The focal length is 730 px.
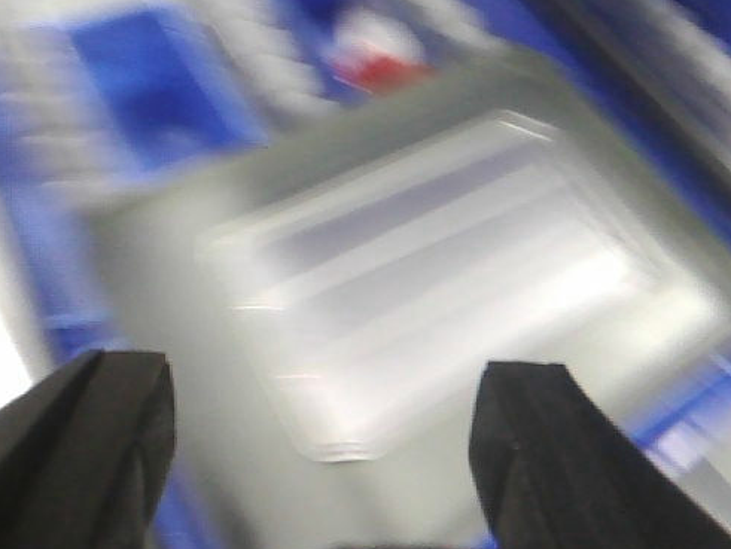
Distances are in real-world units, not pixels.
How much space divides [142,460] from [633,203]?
1.429ft

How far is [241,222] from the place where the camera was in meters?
0.40

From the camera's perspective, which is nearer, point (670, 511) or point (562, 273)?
point (670, 511)

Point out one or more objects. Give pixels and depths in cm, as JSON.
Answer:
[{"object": "silver tray", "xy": [447, 284], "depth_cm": 43.4}]

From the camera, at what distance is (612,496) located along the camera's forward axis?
0.09 m

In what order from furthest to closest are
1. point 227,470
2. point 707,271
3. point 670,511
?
point 707,271, point 227,470, point 670,511

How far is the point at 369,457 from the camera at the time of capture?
1.197ft

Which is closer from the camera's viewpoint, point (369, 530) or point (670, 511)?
point (670, 511)

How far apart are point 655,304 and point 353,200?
19.0 centimetres

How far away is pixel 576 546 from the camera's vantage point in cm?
8.2

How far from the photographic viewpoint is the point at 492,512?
114 mm

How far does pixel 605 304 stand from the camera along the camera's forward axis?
1.480 feet

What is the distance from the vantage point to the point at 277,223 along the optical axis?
1.348ft

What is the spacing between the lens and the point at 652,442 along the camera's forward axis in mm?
391

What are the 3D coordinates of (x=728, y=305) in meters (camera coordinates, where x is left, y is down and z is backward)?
(-0.213, 0.018, -0.456)

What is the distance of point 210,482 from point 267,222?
14.6cm

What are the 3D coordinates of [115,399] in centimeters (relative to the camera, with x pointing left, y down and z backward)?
(3.6, 1.8, -10.3)
